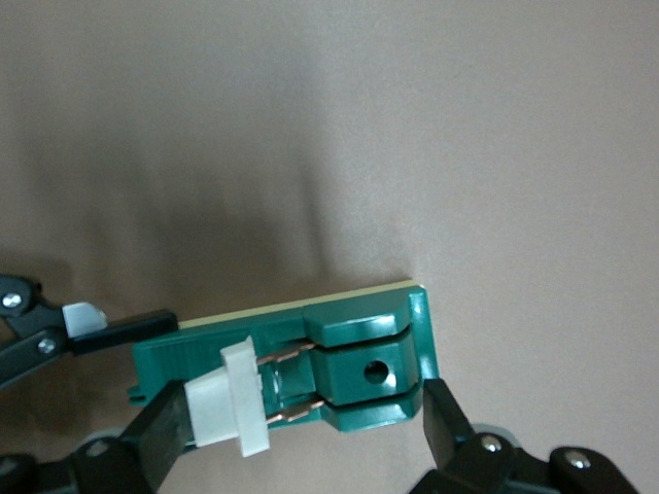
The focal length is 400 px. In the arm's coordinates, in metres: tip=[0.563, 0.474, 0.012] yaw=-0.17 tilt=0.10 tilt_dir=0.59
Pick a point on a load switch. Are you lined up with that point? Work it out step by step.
Load switch: at (309, 360)
Where the gripper would land: (305, 393)
Error right in the image ≈ 0.001 m
Error up in the image ≈ 0.017 m
Image right, in the arm's axes = (cos(yaw), sin(yaw)) = (cos(-0.17), sin(-0.17)) = (0.986, -0.169)
Image up, in the arm's axes = (-sin(yaw), cos(yaw)) = (0.169, 0.986)
Move = error right · image right + error up · image up = 0.001 · (0.986, -0.169) + 0.017 · (0.169, 0.986) = (0.004, 0.017) m
New position = tip + move = (0.563, 0.474) + (0.004, 0.017) = (0.567, 0.491) m
Length of the move = √(0.004² + 0.017²) = 0.017 m
Lined up (within 0.02 m)? 0.017 < 0.02, so yes
